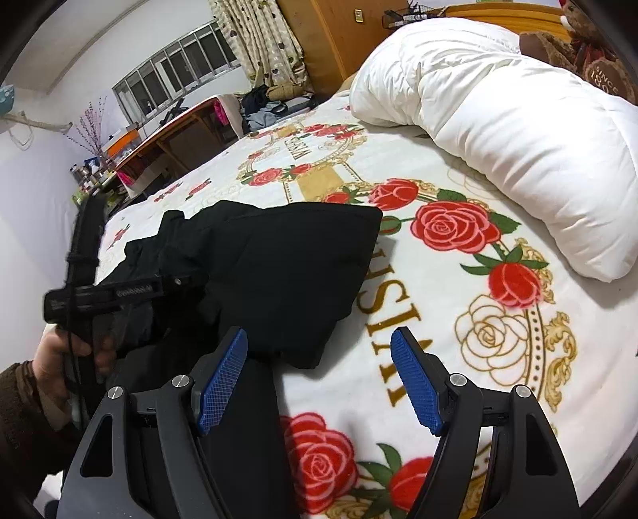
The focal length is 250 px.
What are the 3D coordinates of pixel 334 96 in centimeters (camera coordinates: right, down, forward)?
(8.3, -87.5, 102.7)

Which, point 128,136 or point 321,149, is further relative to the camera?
point 128,136

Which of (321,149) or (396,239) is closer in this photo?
(396,239)

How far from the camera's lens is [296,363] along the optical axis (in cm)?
20.8

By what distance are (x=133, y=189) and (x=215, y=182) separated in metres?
0.947

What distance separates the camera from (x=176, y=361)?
0.765ft

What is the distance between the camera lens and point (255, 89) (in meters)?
1.352

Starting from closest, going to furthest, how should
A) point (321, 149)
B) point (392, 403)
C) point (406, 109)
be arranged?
point (392, 403) → point (406, 109) → point (321, 149)

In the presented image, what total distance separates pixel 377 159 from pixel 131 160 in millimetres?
1529

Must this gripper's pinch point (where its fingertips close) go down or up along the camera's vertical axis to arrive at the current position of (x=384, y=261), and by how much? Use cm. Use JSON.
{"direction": "up", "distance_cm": 4.4}

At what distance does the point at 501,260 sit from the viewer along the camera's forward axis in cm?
21.8

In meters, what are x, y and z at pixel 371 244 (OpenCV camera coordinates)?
(0.054, -0.024, 0.246)

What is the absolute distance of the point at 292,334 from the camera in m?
0.207

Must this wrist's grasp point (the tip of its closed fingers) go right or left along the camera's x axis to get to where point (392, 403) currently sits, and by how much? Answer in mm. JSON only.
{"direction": "right", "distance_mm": 60}

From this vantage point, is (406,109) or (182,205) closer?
(406,109)

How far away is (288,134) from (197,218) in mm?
607

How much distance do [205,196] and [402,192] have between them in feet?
1.866

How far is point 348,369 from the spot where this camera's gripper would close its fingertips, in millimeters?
98

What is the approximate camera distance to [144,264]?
41.8 cm

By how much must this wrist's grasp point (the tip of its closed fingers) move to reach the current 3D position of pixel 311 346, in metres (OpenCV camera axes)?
(-0.007, 0.031, 0.074)

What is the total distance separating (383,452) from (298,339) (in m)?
0.120

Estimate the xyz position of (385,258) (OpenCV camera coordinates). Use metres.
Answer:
(0.081, -0.011, 0.285)

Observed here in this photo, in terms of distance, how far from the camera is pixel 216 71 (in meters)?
1.361

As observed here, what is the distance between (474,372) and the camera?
0.160m

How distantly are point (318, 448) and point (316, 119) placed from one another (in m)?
1.058

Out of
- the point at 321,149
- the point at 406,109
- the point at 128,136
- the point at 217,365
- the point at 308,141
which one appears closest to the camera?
the point at 217,365

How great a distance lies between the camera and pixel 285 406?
7.85 inches
